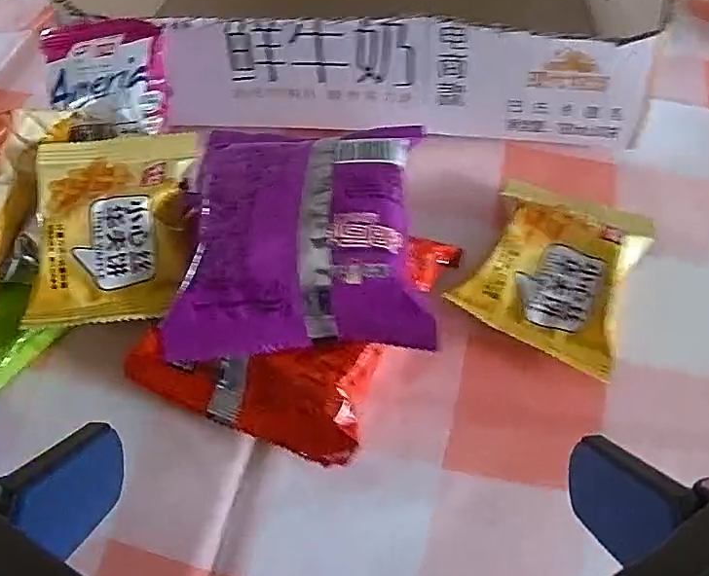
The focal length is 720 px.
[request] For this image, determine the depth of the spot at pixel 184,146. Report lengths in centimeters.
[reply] 28.0 centimeters
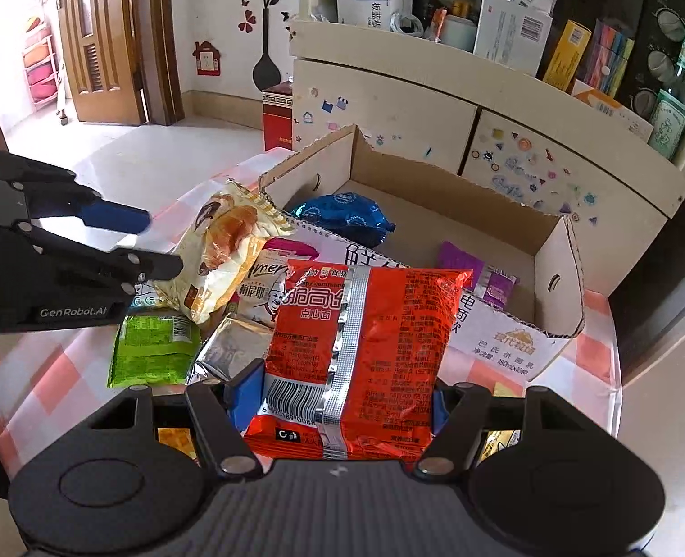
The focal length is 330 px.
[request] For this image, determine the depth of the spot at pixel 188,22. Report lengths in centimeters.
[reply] 92.4 centimeters
